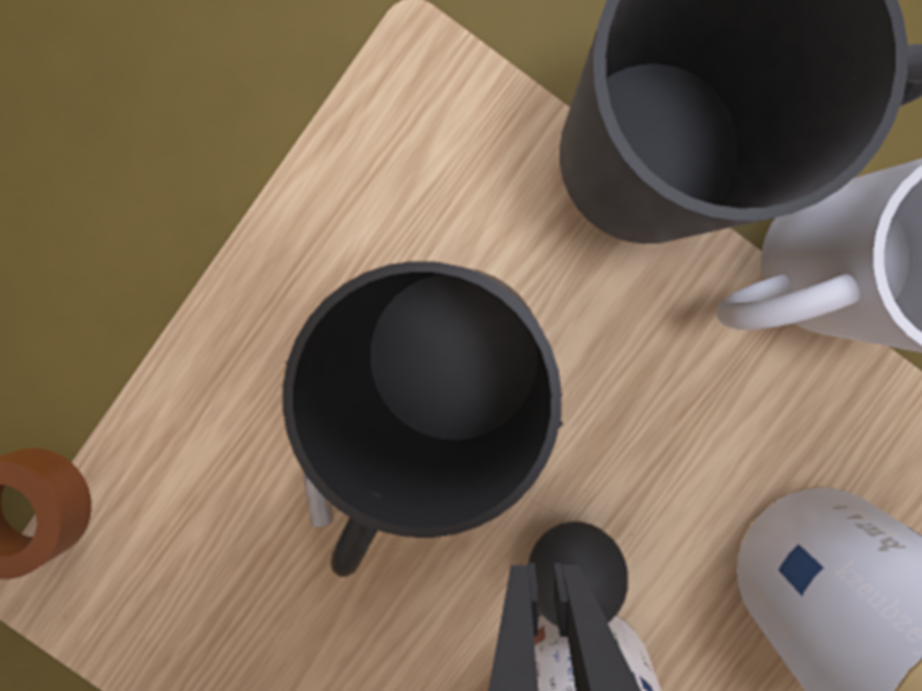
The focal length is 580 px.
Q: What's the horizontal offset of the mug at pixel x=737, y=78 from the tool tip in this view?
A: Right 8.3 centimeters
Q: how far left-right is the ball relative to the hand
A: Right 2.5 centimeters
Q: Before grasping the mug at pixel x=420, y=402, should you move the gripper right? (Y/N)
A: N
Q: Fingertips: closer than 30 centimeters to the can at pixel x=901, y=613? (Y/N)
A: Y
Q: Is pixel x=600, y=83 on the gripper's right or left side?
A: Right
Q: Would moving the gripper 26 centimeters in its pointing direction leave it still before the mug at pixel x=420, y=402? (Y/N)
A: N
